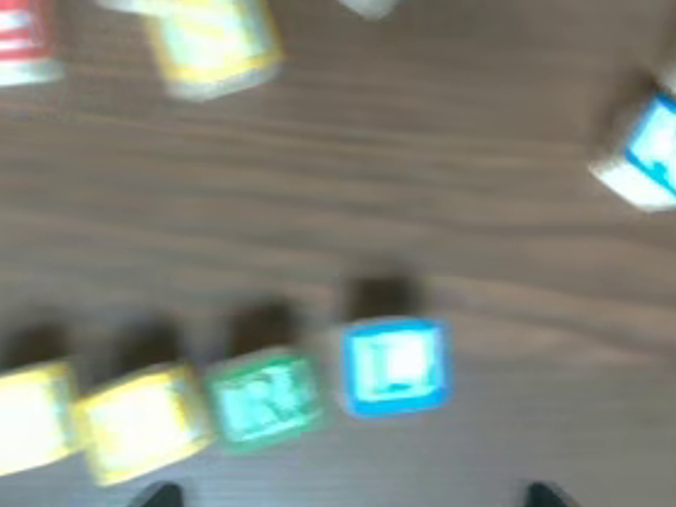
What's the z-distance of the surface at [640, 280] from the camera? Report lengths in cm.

32.4 cm

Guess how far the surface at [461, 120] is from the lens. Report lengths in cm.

31.3 cm

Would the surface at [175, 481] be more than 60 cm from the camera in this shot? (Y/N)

N

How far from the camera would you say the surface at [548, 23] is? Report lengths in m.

0.320 m

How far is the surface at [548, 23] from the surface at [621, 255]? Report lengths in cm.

10.0 cm

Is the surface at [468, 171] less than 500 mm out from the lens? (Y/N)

Y

